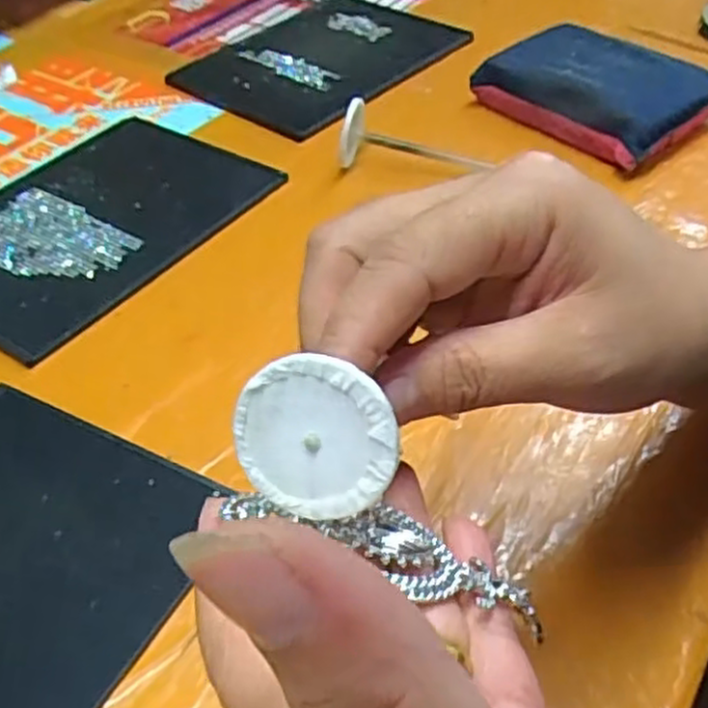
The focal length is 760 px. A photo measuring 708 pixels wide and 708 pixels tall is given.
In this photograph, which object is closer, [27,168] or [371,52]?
[27,168]

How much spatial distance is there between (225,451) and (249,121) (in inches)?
11.84

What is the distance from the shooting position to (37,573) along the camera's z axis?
285 millimetres

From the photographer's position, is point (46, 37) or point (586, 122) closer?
point (586, 122)

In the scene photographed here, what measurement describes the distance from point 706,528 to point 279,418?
22.3 cm

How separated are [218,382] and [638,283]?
8.78 inches

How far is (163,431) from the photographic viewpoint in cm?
34.0

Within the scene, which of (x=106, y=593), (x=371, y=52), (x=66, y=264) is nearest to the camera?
(x=106, y=593)

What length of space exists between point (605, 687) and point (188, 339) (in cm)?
24.1

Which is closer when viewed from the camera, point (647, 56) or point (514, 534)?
point (514, 534)

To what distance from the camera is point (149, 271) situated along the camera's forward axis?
41.5 cm

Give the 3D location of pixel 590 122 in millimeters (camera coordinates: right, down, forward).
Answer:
(150, -146, 488)

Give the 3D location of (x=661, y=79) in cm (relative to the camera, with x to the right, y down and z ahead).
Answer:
(20.2, -18.0, 50.9)

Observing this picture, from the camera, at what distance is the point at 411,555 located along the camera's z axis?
0.159 m

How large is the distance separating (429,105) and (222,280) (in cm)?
23.7

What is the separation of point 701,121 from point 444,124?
0.170 metres

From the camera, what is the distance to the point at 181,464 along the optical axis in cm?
32.6

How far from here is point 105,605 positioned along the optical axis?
276 millimetres

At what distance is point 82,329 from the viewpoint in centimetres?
38.8

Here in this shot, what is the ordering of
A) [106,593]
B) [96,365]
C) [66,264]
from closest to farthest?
[106,593], [96,365], [66,264]

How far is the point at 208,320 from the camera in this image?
38.4 centimetres

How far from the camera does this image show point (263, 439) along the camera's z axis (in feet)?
0.512

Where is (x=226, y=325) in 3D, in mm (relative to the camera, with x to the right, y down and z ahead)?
(-64, -14, 383)
